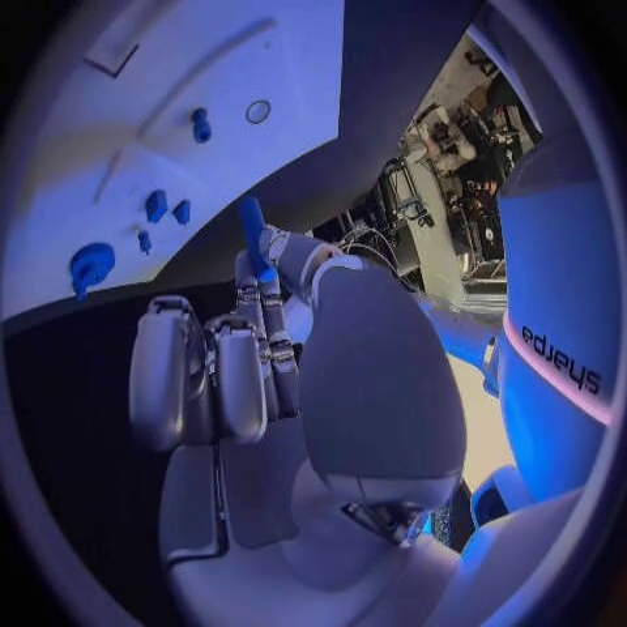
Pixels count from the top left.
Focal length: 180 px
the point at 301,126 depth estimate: 15.5 cm
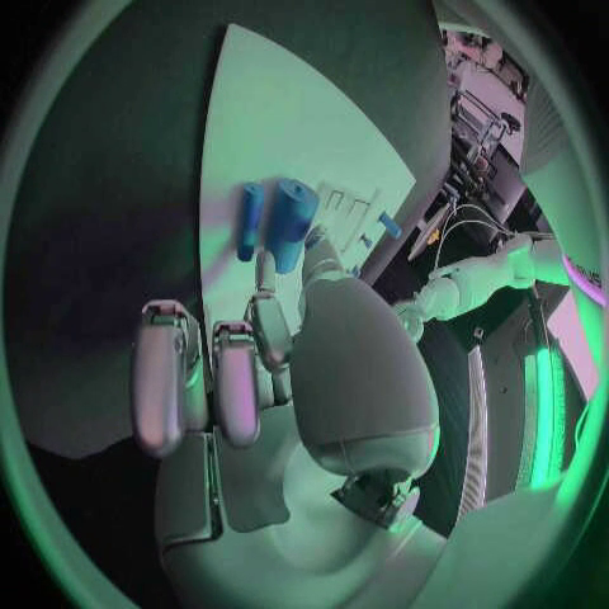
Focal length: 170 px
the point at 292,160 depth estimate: 11.5 cm
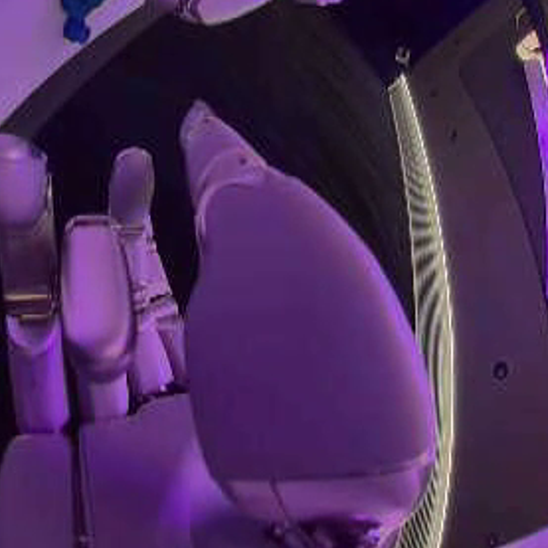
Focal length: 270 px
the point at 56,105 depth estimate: 21.7 cm
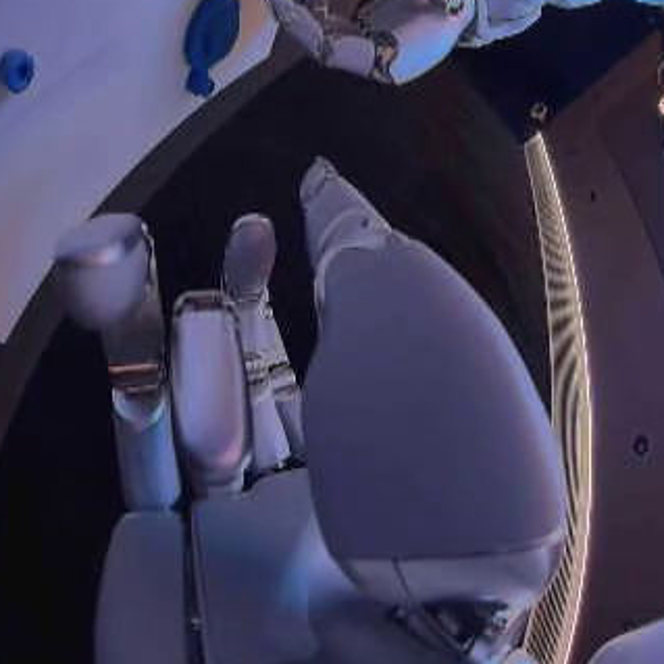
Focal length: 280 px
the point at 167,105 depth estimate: 18.7 cm
